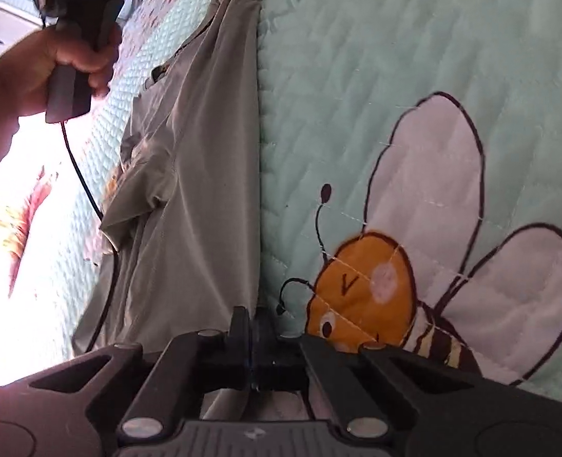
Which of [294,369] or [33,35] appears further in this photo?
[33,35]

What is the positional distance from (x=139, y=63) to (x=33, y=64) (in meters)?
0.38

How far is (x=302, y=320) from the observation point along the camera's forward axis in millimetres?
152

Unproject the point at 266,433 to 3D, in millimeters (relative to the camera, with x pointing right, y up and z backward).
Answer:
(-2, -35, -59)

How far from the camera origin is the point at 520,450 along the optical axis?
0.05 meters

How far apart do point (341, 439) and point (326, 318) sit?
85mm

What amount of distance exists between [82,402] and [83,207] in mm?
480

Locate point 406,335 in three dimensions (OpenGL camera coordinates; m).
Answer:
(0.041, -0.034, -0.116)

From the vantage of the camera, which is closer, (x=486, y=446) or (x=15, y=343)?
(x=486, y=446)

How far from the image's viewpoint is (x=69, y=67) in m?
0.22

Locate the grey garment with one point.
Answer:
[200, 158]

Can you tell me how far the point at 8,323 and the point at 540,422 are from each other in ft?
3.93

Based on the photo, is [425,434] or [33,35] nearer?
[425,434]

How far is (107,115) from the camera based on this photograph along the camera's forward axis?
60.5 cm

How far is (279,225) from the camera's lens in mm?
168

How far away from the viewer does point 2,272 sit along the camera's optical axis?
919mm

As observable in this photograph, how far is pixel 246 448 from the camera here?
0.06 metres

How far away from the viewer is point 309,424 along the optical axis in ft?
0.20
